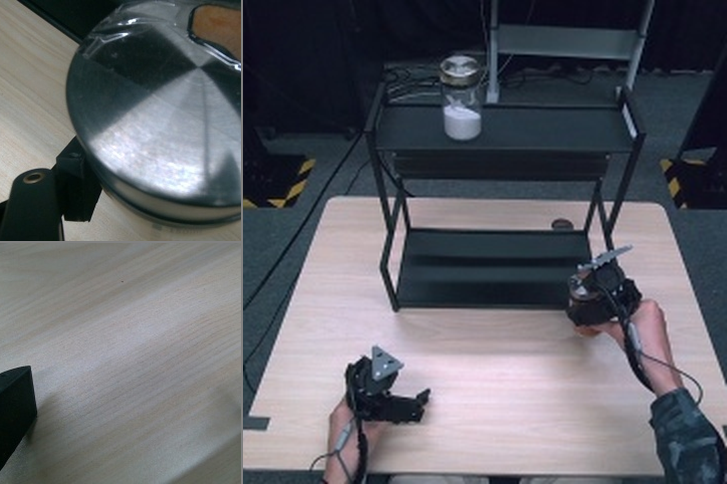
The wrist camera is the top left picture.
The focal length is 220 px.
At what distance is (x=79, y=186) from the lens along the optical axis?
0.079 metres

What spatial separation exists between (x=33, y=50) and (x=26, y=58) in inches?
0.57

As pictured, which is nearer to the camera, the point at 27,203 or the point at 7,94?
the point at 27,203

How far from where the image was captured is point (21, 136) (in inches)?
11.29

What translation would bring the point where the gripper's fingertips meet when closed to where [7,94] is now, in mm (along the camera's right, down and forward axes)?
(-168, -41, 191)

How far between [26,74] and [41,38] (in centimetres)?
5.6

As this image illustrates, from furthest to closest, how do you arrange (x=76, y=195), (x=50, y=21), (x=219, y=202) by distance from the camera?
(x=50, y=21), (x=76, y=195), (x=219, y=202)

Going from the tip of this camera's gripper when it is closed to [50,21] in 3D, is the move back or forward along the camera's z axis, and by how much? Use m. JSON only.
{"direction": "forward", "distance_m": 0.190}

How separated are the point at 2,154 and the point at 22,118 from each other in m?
0.048

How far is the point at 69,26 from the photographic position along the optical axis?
292 mm

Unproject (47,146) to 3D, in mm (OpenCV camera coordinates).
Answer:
(-87, 31, 282)

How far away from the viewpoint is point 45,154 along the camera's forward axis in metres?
0.279

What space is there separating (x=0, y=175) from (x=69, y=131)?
9.1cm

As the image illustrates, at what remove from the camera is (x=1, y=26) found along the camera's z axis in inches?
12.79

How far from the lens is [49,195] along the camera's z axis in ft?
0.216

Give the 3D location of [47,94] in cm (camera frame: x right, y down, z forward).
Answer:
(-9.2, -3.3, 29.8)

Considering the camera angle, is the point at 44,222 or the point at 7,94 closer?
the point at 44,222

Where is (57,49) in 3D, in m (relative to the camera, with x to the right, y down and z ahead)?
(-0.084, -0.097, 0.313)

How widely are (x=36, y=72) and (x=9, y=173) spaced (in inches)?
5.12

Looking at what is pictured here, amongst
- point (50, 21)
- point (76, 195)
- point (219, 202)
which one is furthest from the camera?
point (50, 21)

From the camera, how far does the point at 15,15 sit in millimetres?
330

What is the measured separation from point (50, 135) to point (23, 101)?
5.7 centimetres

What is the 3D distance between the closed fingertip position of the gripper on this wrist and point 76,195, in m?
0.054

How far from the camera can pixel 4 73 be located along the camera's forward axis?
1.012 ft

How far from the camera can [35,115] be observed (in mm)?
293
